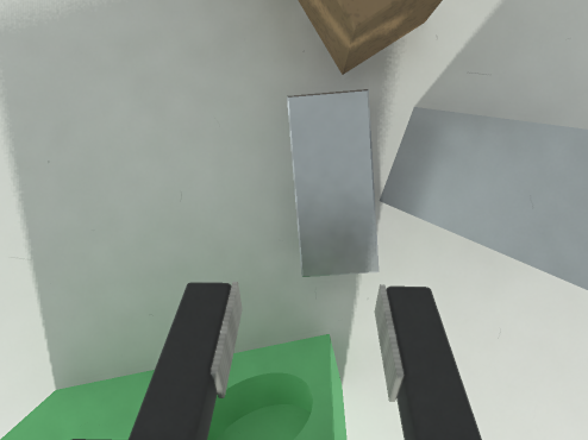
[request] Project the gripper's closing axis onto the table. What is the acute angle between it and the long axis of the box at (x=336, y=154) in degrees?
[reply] 85 deg
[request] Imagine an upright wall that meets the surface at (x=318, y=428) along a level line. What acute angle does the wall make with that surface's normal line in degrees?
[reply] 90 deg
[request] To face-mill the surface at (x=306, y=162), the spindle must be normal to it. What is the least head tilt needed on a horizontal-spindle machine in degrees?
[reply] 90 deg
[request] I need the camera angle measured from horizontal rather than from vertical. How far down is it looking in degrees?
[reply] 78 deg
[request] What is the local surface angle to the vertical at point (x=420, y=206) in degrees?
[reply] 39 deg
